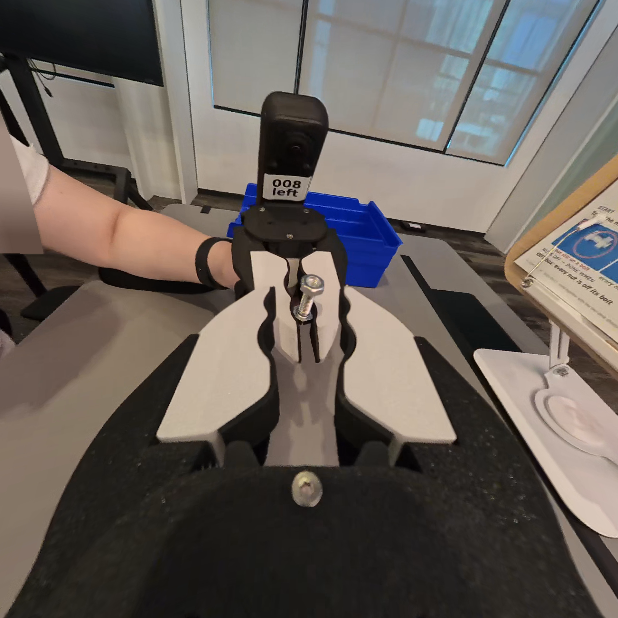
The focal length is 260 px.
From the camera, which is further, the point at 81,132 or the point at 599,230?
the point at 81,132

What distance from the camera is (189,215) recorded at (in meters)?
0.62

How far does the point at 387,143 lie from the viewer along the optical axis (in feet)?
8.25

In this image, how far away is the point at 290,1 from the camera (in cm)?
194.0

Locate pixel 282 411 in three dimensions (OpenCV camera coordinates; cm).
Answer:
(-2.9, 11.2, 28.3)

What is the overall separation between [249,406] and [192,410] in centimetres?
1.4

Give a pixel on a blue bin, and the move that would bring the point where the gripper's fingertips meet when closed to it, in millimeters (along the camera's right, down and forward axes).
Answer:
[361, 240], offset (85, -100, 277)

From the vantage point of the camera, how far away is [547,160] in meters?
2.53

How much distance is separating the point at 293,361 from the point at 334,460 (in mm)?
151

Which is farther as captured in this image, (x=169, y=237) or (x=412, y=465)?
(x=169, y=237)

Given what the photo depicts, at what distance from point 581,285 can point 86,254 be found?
0.59m

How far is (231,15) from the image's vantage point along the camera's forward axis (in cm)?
195.9

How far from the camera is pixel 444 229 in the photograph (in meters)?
3.19

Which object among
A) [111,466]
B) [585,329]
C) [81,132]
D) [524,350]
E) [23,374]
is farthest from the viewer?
[81,132]

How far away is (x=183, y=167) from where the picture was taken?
2.24m

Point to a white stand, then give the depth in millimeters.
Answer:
[535, 401], 341 millimeters

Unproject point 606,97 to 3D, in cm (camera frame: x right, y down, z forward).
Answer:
(240.8, -171.2, 210.1)

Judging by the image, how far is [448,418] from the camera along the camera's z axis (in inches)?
2.59

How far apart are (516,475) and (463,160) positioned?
3.40 m
